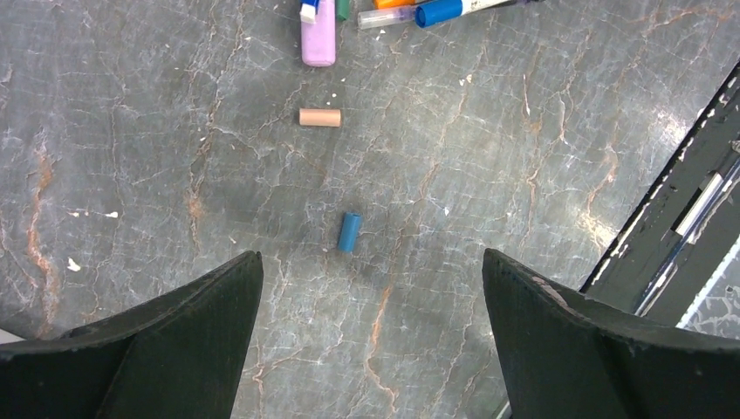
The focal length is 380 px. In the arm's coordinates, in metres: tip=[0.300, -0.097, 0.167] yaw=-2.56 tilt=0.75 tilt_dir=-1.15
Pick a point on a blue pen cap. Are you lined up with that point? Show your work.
Blue pen cap: at (352, 218)
Going straight down, the gripper lands at: (344, 205)
Gap right in the picture ≈ 0.006 m
Gap up in the picture ≈ -0.010 m
Picture right, in the arm's axes = (cos(yaw), sin(yaw)) = (cos(-2.56), sin(-2.56)) = (-0.836, -0.549)
Picture up, in the arm's axes = (-sin(yaw), cos(yaw)) = (0.549, -0.836)
Move = gap right * picture right + gap up * picture up = 0.006 * (-0.836, -0.549) + (-0.010) * (0.549, -0.836) = (-0.011, 0.005) m
New position = tip + move = (0.300, -0.097) + (-0.011, 0.005) = (0.289, -0.092) m
Length of the move = sqrt((-0.011)^2 + 0.005^2) = 0.012 m
Lined up (within 0.02 m)? 0.012 < 0.02, so yes
